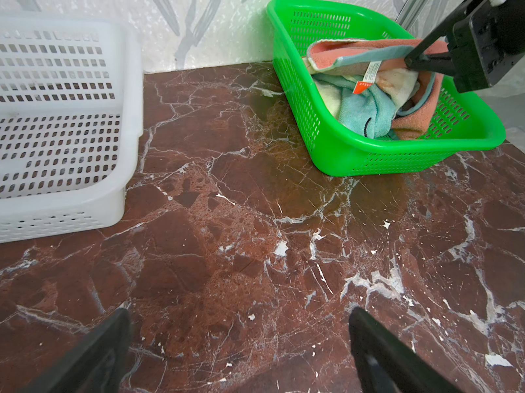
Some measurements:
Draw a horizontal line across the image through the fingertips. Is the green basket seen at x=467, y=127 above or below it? Above.
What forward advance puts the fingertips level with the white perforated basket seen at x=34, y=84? About 10.6 inches.
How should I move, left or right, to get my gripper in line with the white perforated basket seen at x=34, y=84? Left.
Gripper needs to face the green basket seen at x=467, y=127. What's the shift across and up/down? 13.0 inches to the right / 1.1 inches up.
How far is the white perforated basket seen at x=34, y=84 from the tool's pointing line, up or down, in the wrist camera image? 3.1 inches up.
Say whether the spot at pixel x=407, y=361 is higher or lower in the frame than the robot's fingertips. Lower.
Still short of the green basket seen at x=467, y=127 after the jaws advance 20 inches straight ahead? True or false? False.
